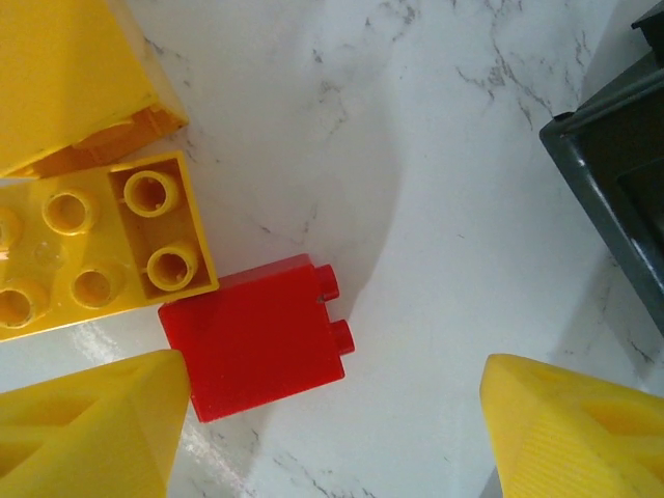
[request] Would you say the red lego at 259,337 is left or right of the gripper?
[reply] left
